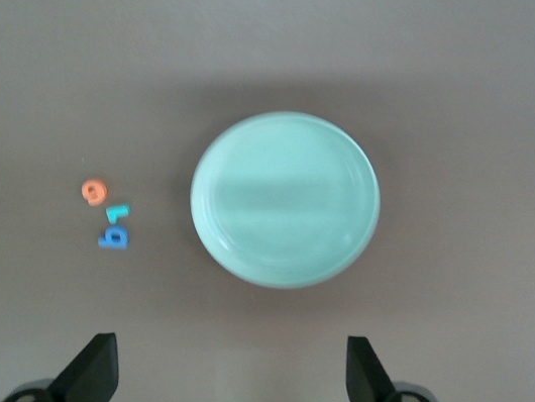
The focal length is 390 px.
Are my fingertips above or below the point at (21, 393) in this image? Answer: The fingertips appear above the point at (21, 393) in the image.
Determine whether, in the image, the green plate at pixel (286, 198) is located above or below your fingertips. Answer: The green plate at pixel (286, 198) appears above the fingertips in the image.
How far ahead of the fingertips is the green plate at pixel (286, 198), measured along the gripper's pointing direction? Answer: Along the tool axis, the green plate at pixel (286, 198) sits beyond the tool tip by 27.6 centimetres.
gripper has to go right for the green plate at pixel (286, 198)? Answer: Yes.
